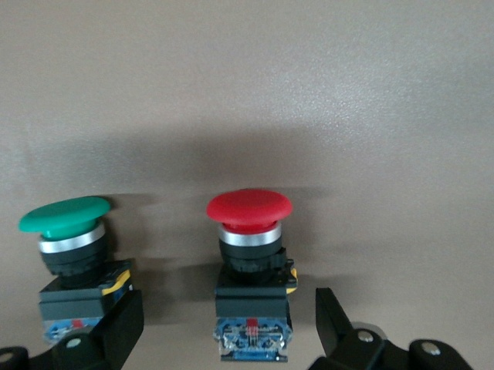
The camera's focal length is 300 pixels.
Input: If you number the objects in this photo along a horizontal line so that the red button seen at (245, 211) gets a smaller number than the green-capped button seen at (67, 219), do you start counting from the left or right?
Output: Right
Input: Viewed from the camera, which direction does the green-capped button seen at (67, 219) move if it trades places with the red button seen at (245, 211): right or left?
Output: Right
